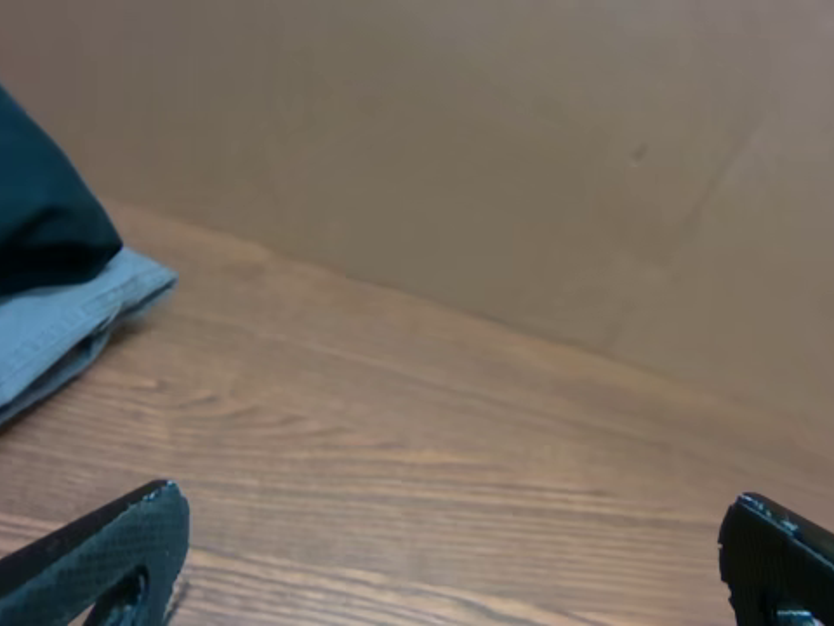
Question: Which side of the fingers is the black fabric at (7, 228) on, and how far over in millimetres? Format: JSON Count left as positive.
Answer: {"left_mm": 215}

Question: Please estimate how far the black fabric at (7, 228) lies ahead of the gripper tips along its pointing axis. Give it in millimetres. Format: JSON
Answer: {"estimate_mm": 187}

